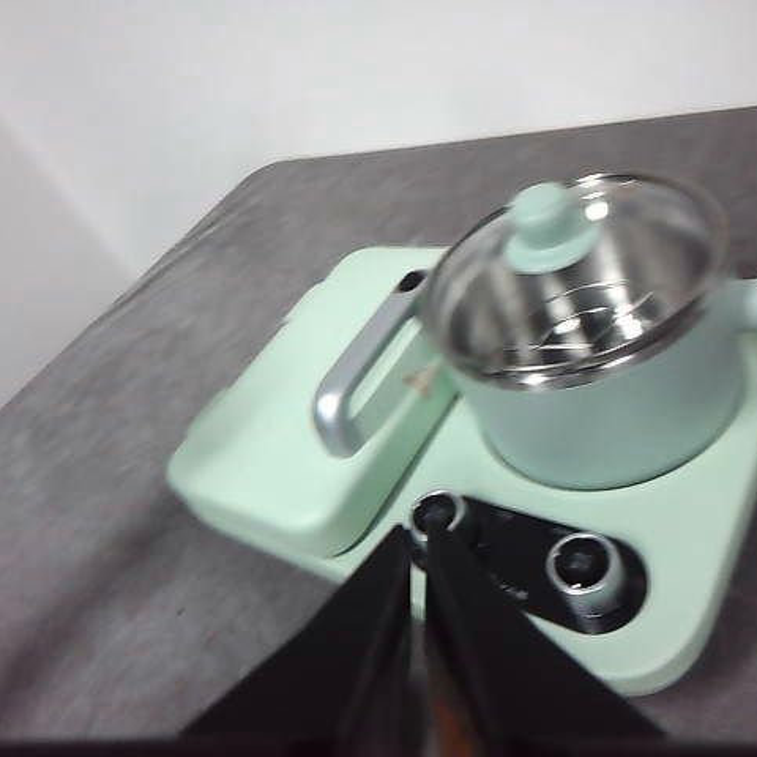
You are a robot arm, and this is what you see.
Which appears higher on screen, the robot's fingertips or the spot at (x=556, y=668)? the robot's fingertips
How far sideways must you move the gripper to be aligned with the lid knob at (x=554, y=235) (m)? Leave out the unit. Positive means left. -0.067
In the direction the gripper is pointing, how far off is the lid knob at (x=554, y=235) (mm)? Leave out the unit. 241
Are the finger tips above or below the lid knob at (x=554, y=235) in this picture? below
